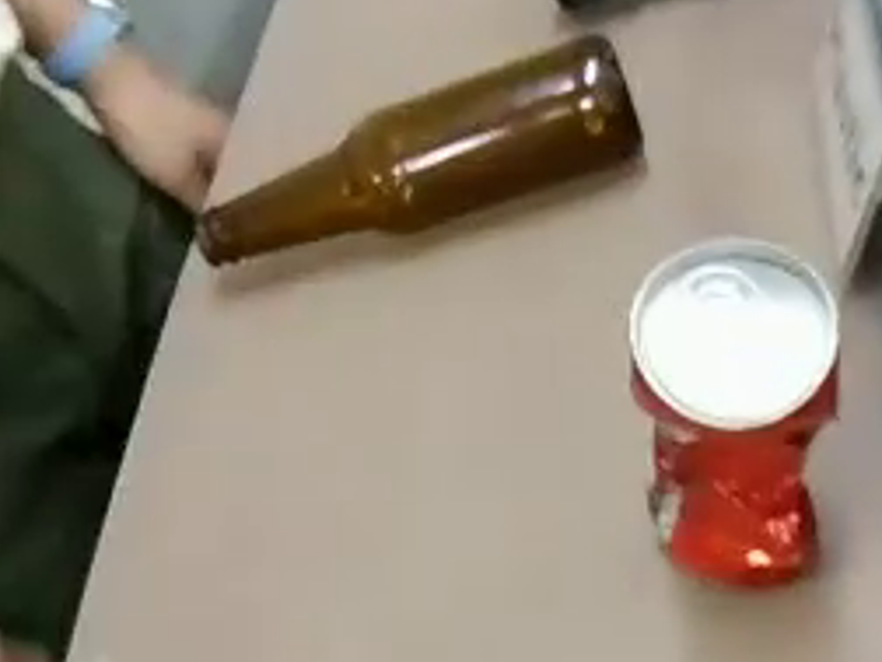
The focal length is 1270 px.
1. Could you tell me the width of the red can? Round it.
5 cm
